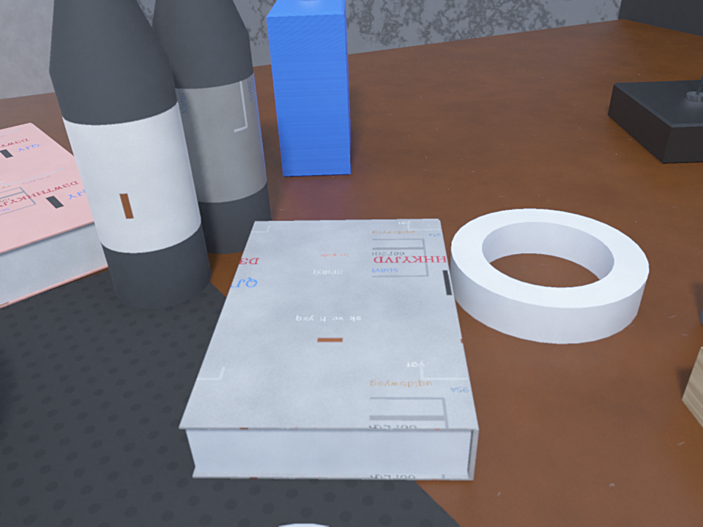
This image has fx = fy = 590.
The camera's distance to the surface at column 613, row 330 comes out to 324 millimeters.
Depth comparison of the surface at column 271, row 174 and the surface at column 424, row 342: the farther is the surface at column 271, row 174.
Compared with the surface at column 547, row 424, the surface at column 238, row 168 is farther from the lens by 111 millimeters.
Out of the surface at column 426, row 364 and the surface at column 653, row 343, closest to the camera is the surface at column 426, row 364.
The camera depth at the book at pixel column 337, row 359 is 268 millimeters.
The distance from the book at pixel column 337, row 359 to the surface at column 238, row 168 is 171 millimeters.
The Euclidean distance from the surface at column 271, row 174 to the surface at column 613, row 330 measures 317 millimeters.
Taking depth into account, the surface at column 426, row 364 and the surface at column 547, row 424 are 65 millimeters apart.
